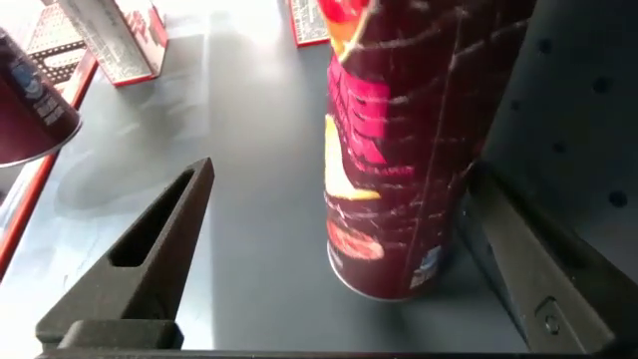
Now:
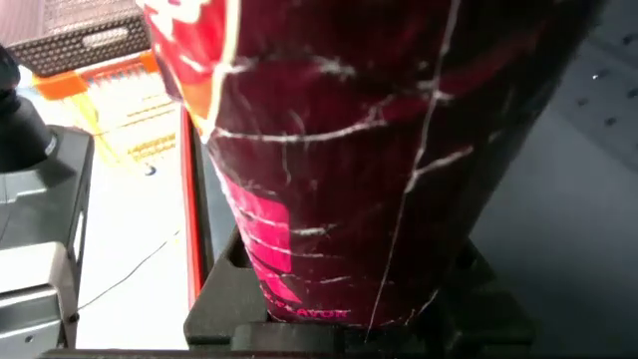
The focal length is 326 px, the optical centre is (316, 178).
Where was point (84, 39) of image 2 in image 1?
[45, 60]
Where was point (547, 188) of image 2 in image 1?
hidden
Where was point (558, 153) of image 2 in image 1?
hidden
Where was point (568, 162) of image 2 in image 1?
hidden
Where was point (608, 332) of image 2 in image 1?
out of view
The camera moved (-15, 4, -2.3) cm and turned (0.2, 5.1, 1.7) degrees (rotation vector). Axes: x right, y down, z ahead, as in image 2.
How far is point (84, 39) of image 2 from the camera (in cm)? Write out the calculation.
Same point in image 1: (45, 60)
Lens distortion: small
Corrected for the turn = (45, 60) rotated by (-0.2, -5.1, -1.7) degrees = (-12, 61)
Shift in x = -12 - 84 = -96 px
Pixels from centre = -12 - 316 = -328 px
Depth = (focal length × move right - pixels from centre × move ahead) / shift = (326 × (-15) - (-328) × (-2.3)) / (-96) = (-4890 - 754.4) / (-96) = -5644.4 / (-96) = 58.8 cm
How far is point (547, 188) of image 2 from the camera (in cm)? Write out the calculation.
Same point in image 1: hidden, so can't triangulate
Depth ≈ 24.1 cm
